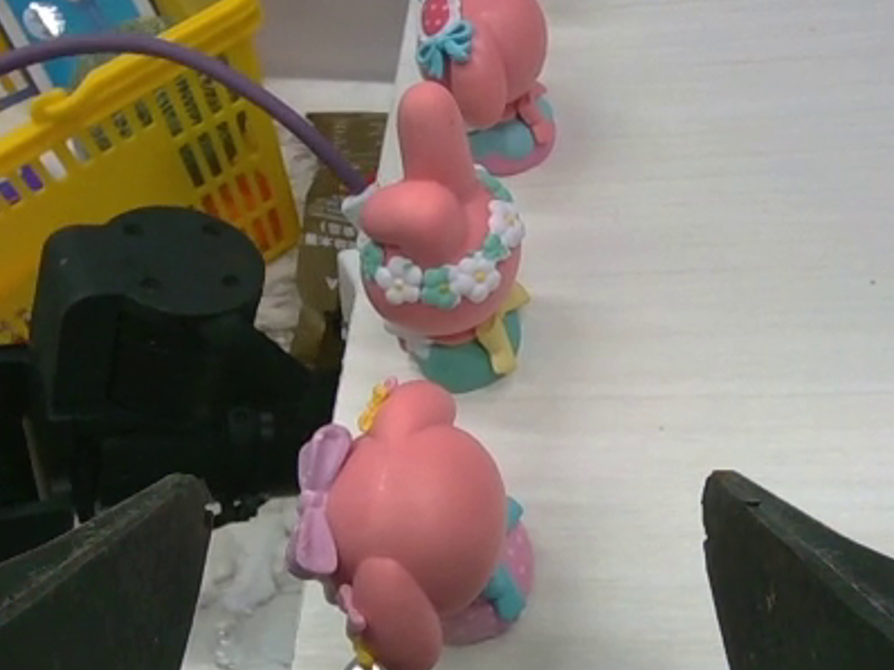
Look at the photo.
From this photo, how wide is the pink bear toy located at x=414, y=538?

About 3.9 cm.

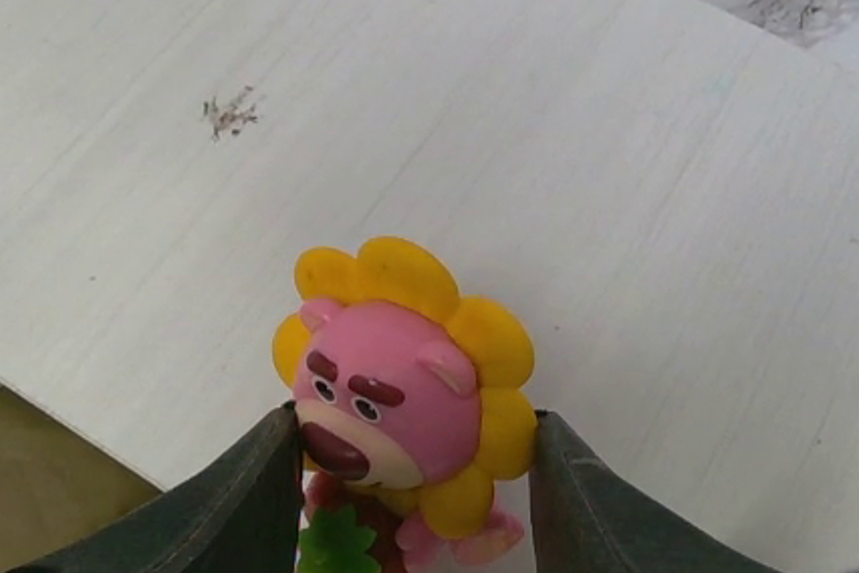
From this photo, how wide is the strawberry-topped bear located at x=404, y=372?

About 3.9 cm.

